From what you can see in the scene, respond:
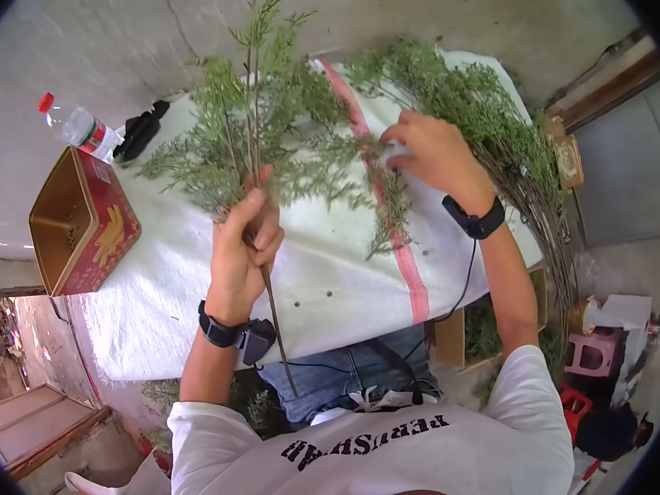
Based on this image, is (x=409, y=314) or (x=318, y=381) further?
(x=318, y=381)

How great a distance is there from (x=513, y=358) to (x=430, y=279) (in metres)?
0.181

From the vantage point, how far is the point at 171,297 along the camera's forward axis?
338 mm

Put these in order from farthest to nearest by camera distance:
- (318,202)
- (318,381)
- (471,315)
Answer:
(471,315)
(318,381)
(318,202)

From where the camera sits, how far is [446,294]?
37.5cm

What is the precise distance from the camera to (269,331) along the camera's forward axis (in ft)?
0.910

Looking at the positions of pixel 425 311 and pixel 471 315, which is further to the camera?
pixel 471 315

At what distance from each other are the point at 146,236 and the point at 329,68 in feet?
1.397

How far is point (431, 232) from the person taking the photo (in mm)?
372

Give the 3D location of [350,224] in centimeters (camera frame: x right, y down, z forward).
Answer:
(3.0, -3.4, 37.0)

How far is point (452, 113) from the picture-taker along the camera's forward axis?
1.147 feet

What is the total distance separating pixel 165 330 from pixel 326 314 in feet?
0.878

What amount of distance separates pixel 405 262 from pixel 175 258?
1.162 ft

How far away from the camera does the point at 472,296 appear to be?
0.388m

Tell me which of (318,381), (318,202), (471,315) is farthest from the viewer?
(471,315)

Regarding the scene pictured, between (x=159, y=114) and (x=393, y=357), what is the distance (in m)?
0.699

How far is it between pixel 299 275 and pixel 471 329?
0.778m

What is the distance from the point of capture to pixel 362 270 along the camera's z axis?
347 millimetres

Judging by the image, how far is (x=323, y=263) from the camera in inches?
13.73

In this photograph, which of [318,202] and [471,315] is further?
[471,315]

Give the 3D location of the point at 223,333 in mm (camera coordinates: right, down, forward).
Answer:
(-123, 102, 267)

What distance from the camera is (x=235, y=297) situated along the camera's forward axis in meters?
0.259

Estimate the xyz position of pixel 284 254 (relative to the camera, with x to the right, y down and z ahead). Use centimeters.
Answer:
(-6.2, 1.0, 34.9)
